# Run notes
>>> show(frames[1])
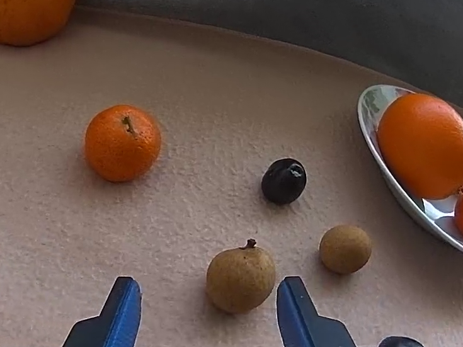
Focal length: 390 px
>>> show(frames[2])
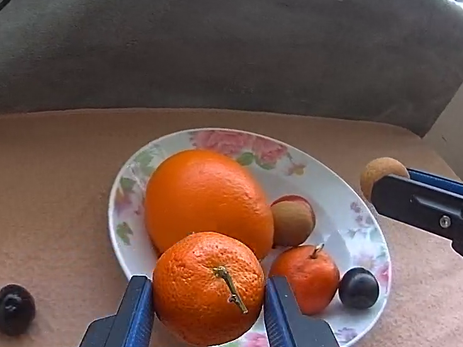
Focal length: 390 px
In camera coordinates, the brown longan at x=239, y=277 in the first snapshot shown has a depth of 0.144 metres.
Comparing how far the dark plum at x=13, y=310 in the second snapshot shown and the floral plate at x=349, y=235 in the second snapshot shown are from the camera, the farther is the floral plate.
